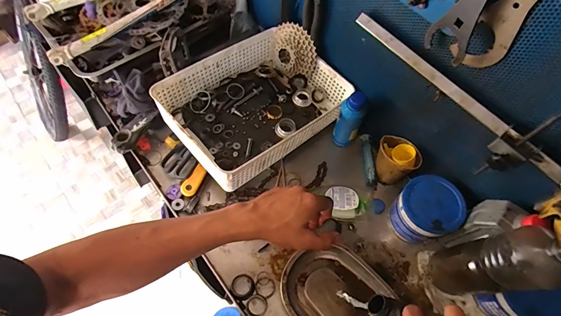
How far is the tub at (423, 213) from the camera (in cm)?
58.6
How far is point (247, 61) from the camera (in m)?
0.600
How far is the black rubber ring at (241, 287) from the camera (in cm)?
54.9
